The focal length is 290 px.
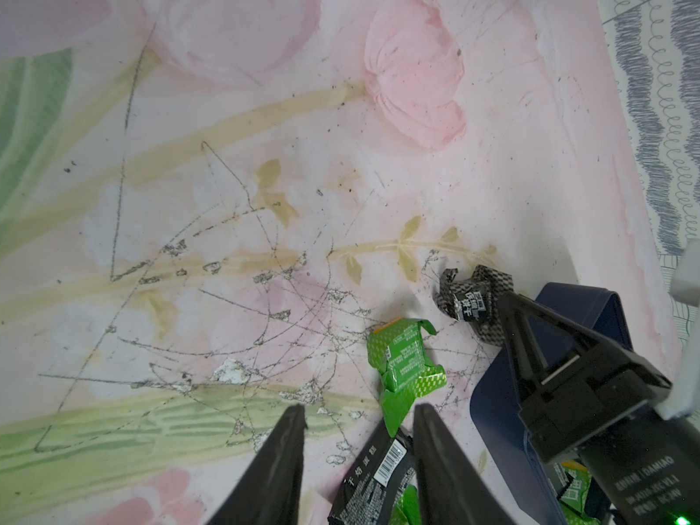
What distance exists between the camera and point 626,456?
0.145m

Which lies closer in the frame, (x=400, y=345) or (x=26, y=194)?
(x=26, y=194)

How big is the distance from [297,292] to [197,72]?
0.414 feet

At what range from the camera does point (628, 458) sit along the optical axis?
14.4cm

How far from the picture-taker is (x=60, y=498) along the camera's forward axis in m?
0.141

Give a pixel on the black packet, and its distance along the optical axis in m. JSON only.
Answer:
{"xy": [377, 472], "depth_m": 0.205}

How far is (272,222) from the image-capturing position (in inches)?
7.09

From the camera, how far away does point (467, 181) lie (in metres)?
0.261

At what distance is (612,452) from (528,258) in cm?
19.9

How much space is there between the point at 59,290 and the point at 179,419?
0.081 metres

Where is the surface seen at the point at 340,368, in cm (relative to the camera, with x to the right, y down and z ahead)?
(-0.7, 7.0, 20.8)

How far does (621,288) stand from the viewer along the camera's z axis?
43.8 centimetres

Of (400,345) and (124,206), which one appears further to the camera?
(400,345)

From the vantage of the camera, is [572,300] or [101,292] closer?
[101,292]

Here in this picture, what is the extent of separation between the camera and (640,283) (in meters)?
0.477

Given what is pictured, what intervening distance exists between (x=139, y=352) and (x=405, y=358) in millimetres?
160

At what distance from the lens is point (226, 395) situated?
173mm

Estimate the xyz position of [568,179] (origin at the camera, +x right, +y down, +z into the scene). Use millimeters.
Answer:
(266, -94, 347)
